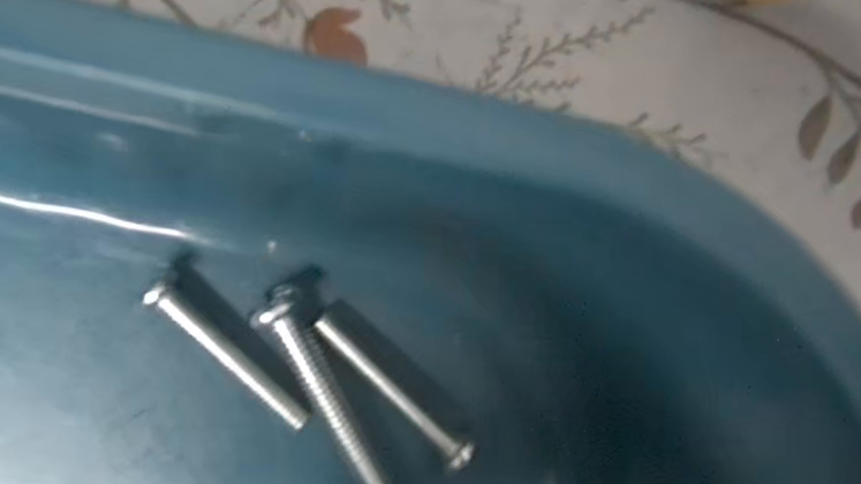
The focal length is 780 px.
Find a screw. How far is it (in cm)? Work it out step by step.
Pixel: (161, 295)
Edge pixels: (158, 282), (302, 426)
Span in the image = √((302 − 158)² + (426 − 282)²) = 204 px
Actual span ≈ 3.3 cm
Distance = focal length × actual span ÷ span in the image = 780 × 3.3 ÷ 204 = 12.6 cm
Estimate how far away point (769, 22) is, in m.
0.128
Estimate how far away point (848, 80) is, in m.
0.130
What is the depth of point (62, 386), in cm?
13.0
